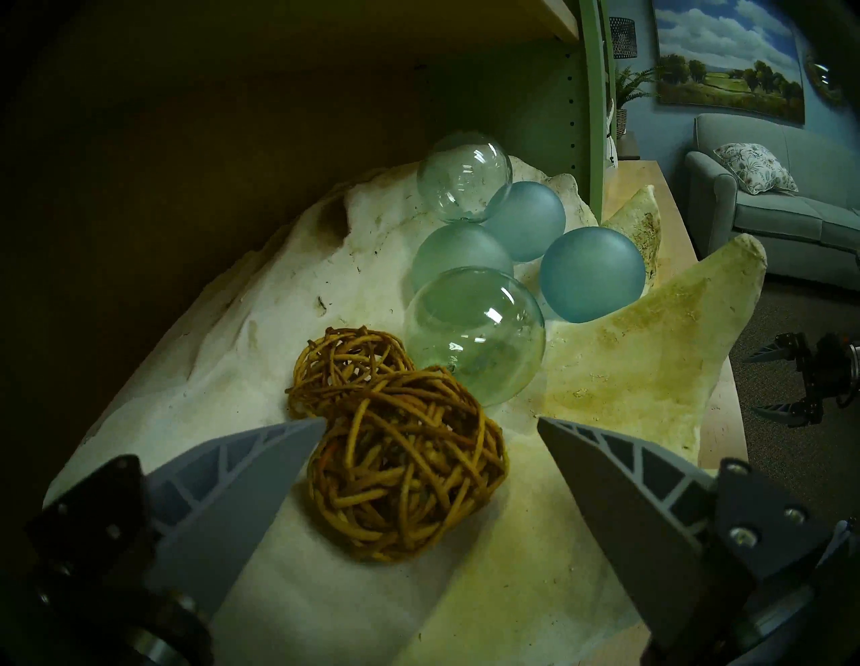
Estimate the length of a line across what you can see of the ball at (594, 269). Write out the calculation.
Actual size ≈ 8.4 cm
Endpoints: (543, 293), (638, 250)
Size in the image = √((638 − 543)² + (293 − 250)²) = 104 px
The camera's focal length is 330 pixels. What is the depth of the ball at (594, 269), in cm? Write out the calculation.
Depth = focal length × actual size / size in the image = 330 × 8.4 / 104 = 26.7 cm
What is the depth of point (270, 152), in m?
0.315
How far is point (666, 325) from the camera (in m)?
0.196
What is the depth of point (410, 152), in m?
0.514
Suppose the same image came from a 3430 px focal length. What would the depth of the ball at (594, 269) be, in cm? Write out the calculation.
Depth = focal length × actual size / size in the image = 3430 × 8.4 / 104 = 277.0 cm
